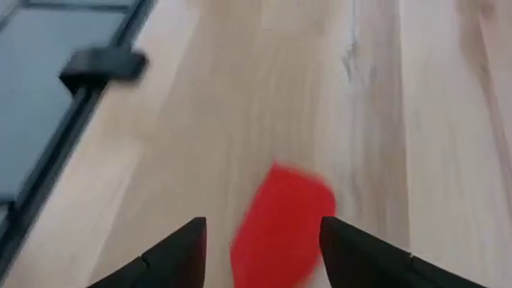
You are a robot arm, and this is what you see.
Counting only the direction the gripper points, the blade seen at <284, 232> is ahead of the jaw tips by 0.027 m.
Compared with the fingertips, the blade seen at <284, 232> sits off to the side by 0.013 m right.
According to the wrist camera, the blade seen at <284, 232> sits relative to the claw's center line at 0.017 m down.
